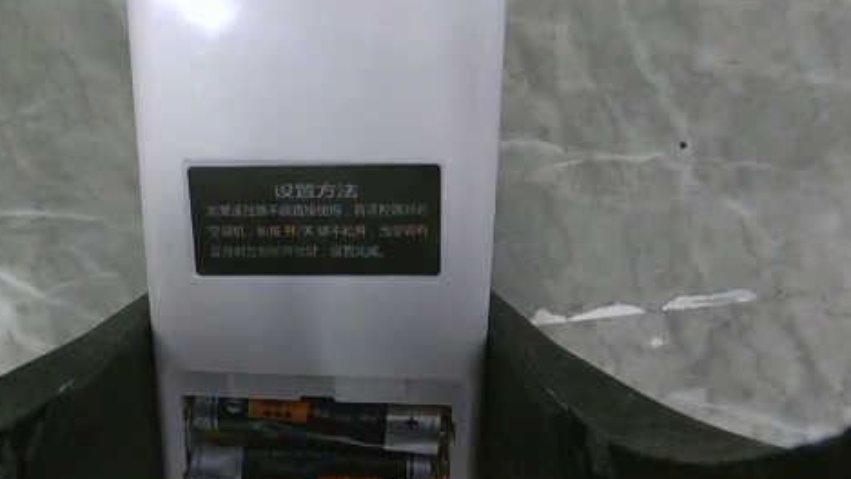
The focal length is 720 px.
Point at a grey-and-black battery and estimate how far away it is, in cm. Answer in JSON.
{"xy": [394, 427], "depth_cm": 11.3}
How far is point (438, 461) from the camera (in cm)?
11.4
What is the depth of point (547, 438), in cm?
7.6
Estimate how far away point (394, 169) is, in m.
0.10
